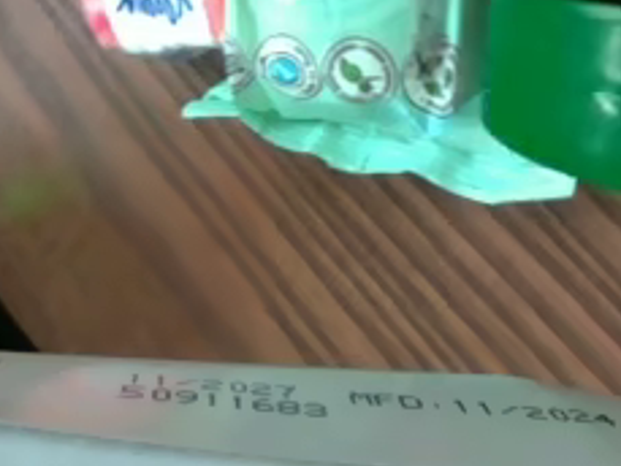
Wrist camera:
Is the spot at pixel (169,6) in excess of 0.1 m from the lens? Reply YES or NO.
YES
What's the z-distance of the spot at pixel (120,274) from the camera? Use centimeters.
28.8
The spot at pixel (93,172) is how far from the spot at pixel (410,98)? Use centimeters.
14.5
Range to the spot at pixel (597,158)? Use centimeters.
11.4
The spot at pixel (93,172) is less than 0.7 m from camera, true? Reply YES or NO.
YES
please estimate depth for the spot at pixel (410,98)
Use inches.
6.4
